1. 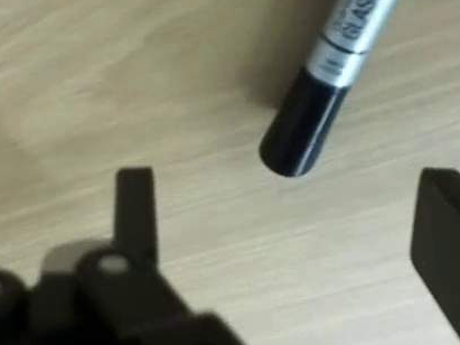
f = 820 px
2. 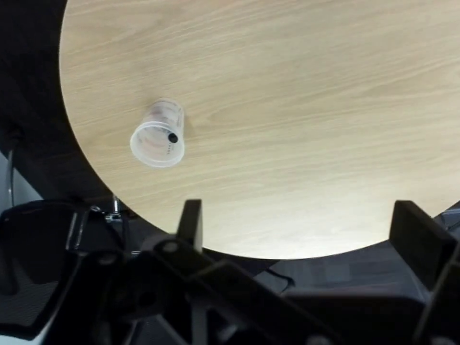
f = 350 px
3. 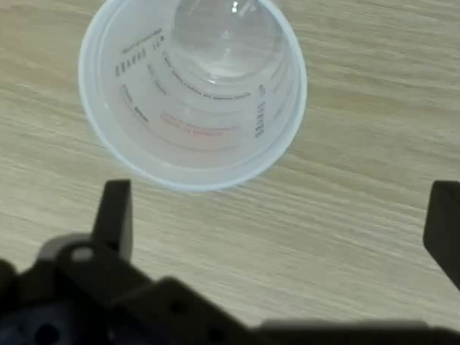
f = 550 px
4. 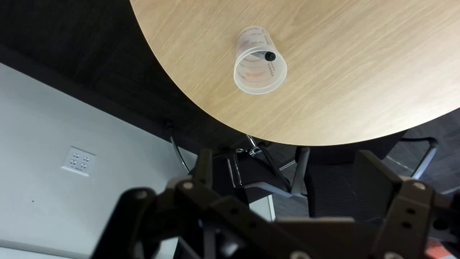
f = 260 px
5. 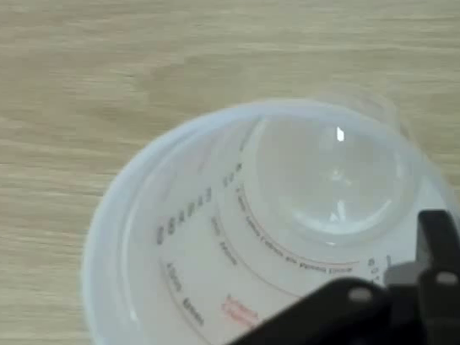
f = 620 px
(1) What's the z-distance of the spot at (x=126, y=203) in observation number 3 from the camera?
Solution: about 137 millimeters
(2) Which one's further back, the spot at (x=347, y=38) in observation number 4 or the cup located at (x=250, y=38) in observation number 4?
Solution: the spot at (x=347, y=38) in observation number 4
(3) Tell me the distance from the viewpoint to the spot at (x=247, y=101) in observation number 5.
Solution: about 318 millimeters
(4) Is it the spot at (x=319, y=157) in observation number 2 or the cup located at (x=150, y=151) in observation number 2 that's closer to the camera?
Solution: the cup located at (x=150, y=151) in observation number 2
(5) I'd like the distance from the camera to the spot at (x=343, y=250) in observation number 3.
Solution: about 368 millimeters
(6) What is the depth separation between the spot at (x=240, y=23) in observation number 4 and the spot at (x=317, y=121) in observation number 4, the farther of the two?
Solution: about 206 millimeters
